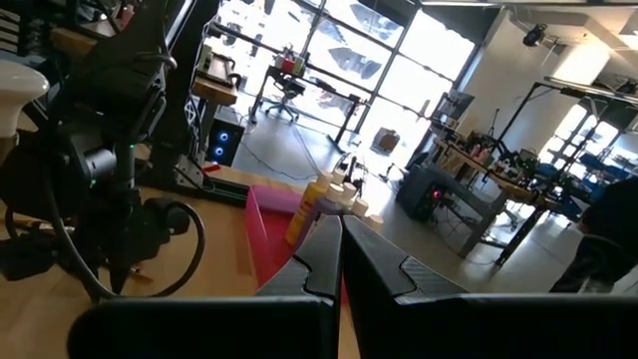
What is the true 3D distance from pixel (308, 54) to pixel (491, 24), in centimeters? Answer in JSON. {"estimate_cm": 253.0}
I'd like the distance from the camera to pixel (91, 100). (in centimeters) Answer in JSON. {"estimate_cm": 30.3}
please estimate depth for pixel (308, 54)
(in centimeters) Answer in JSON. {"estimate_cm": 430.2}
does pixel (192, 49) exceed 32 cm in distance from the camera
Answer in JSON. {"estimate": true}
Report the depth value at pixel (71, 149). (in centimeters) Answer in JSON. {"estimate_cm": 25.2}
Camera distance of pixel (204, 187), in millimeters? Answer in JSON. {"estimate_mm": 675}
